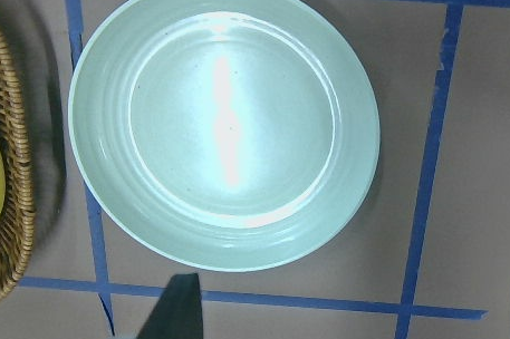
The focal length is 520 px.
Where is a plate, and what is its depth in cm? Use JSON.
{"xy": [224, 120], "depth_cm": 34.6}
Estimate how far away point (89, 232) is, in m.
0.39
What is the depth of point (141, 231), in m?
0.36
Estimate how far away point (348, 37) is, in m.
0.33
